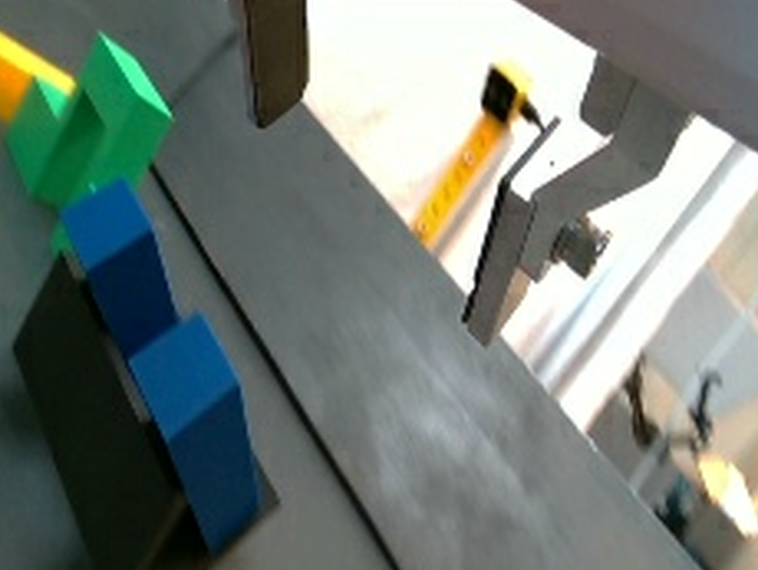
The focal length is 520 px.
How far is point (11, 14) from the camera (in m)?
0.451
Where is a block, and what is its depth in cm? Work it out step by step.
Pixel: (189, 387)
Endpoints: (169, 450), (242, 419)
Span in the image = √((242 − 169)² + (450 − 419)²) = 79 px
Actual span ≈ 3.0 cm
Depth = focal length × actual span ÷ span in the image = 520 × 3.0 ÷ 79 = 19.7 cm
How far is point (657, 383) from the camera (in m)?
2.362
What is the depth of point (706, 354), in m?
2.299
